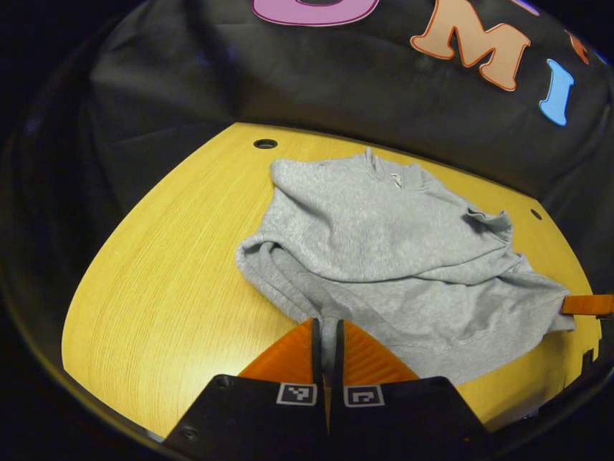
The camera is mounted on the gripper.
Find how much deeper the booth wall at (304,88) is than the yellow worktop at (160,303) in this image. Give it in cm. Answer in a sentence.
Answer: With the yellow worktop at (160,303) set to zero depth, the booth wall at (304,88) sits at 20.5 cm.
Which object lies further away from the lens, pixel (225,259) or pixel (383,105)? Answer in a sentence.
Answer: Between pixel (383,105) and pixel (225,259), the one that lies farther from the camera is pixel (383,105).
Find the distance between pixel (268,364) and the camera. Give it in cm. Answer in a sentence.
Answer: The camera's distance to pixel (268,364) comes out to 9.1 cm.
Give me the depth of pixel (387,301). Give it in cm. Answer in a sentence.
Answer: The z-distance from the camera to pixel (387,301) is 22.5 cm.
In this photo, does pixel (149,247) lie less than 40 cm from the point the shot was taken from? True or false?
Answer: true
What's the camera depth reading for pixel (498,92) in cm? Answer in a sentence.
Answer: From the look of it, pixel (498,92) is 28.4 cm from the camera.
